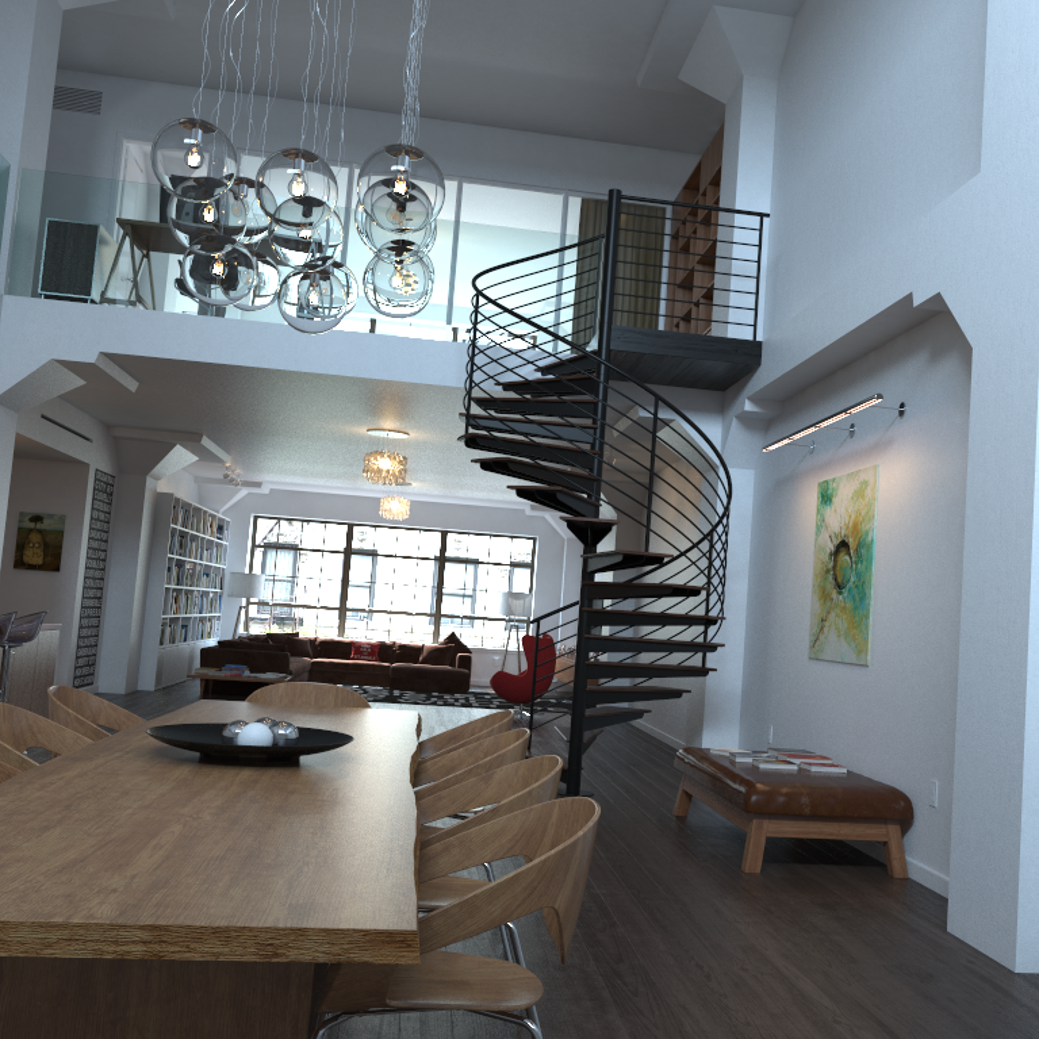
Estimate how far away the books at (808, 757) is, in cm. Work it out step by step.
Endpoints: (778, 757), (830, 758)
Actual size ≈ 31.5 cm
Size in pixels = √((830 − 778)² + (758 − 757)²) = 52 px
Focal length ≈ 1200 px
Distance = focal length × actual size / size in pixels = 1200 × 31.5 / 52 = 726.9 cm
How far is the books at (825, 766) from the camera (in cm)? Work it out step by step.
Endpoints: (799, 766), (847, 769)
Actual size ≈ 27.6 cm
Size in pixels = √((847 − 799)² + (769 − 766)²) = 48 px
Distance = focal length × actual size / size in pixels = 1200 × 27.6 / 48 = 690.0 cm
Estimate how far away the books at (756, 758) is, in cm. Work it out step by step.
Endpoints: (729, 756), (777, 760)
Actual size ≈ 29.0 cm
Size in pixels = √((777 − 729)² + (760 − 756)²) = 48 px
Distance = focal length × actual size / size in pixels = 1200 × 29.0 / 48 = 725.0 cm
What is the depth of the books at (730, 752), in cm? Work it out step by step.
Endpoints: (709, 751), (753, 752)
Actual size ≈ 27.4 cm
Size in pixels = √((753 − 709)² + (752 − 751)²) = 44 px
Distance = focal length × actual size / size in pixels = 1200 × 27.4 / 44 = 747.3 cm
